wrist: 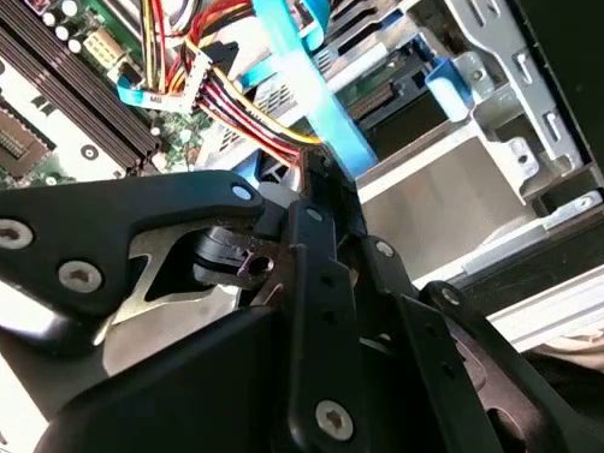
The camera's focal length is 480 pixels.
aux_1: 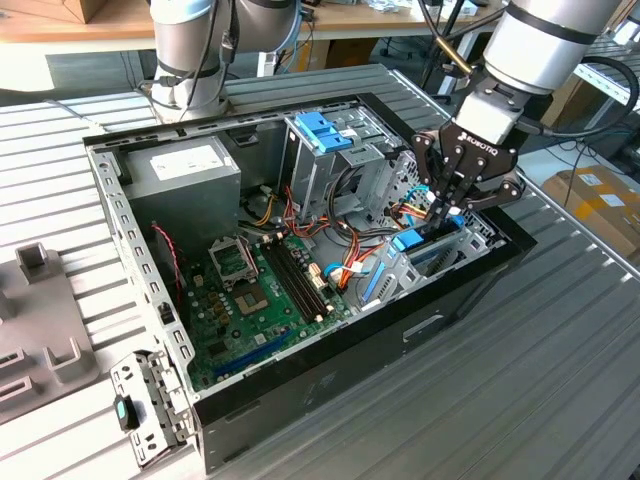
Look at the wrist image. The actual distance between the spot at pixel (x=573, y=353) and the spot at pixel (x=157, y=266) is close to 79 cm.
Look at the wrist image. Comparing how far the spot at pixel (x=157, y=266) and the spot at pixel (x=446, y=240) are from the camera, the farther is the spot at pixel (x=446, y=240).
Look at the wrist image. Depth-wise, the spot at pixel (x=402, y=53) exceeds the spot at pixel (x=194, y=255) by 5 cm.
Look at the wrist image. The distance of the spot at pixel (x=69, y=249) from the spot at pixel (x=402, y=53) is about 12 cm.
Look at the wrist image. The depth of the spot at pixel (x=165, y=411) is 6 cm.
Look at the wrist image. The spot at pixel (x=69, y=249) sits 7 cm from the camera.
